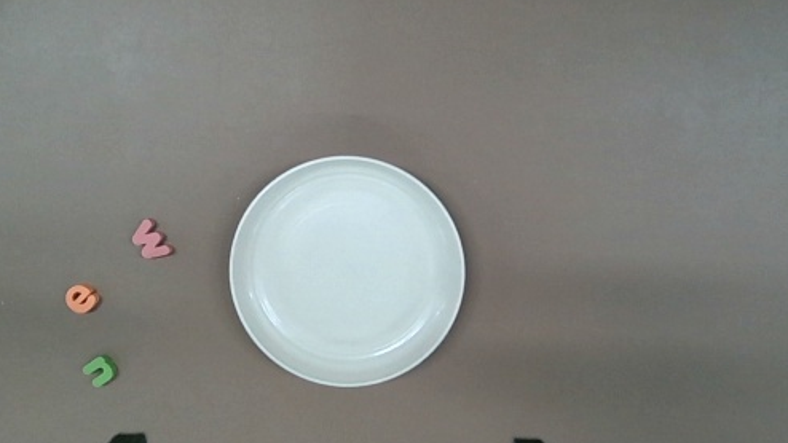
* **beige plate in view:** Yes.
